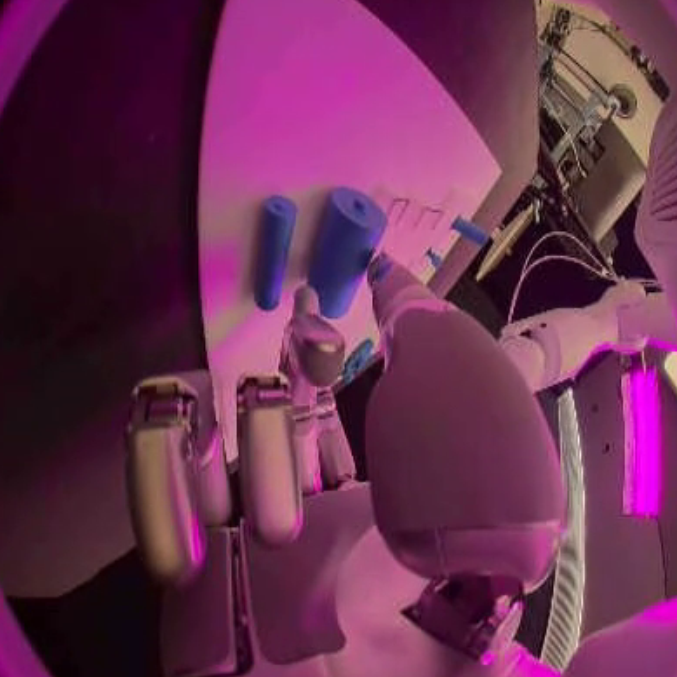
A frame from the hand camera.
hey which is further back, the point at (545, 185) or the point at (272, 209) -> point at (545, 185)
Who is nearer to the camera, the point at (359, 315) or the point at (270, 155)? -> point at (270, 155)
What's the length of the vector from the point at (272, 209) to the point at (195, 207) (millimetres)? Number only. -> 32
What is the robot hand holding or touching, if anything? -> A thick blue cylinder
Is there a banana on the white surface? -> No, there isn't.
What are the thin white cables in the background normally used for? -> Cables like these normally carry power or signals between devices.
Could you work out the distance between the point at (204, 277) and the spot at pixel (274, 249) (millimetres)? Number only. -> 36
